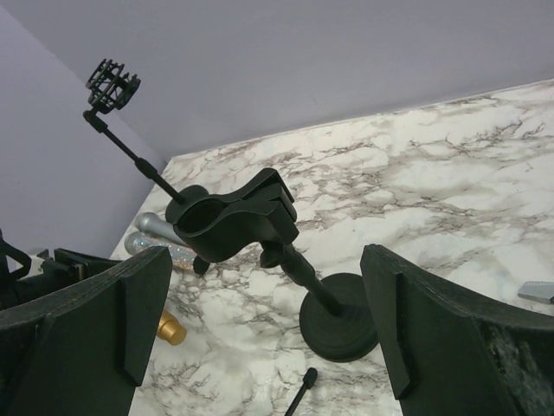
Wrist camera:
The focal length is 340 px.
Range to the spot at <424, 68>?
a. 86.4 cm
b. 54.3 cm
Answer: b
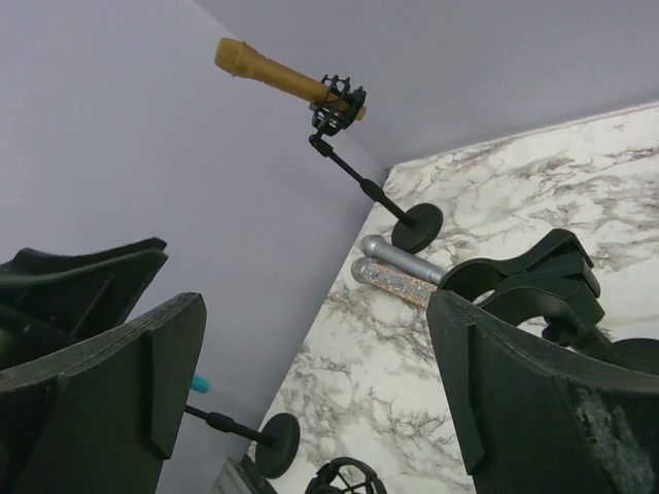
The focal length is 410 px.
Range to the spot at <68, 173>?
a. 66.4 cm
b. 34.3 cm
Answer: a
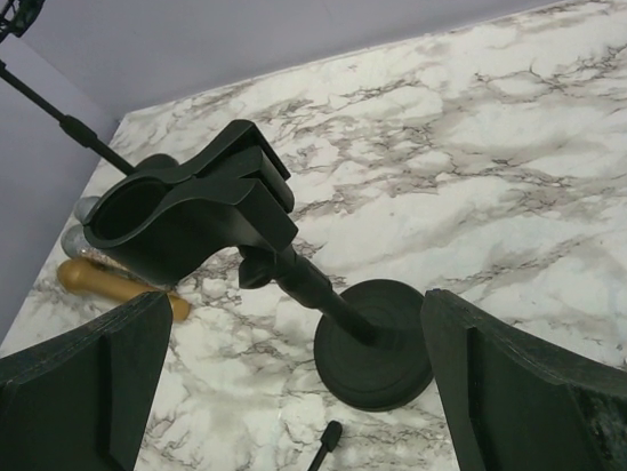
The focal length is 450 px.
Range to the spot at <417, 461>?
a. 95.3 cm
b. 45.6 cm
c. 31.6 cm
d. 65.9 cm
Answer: c
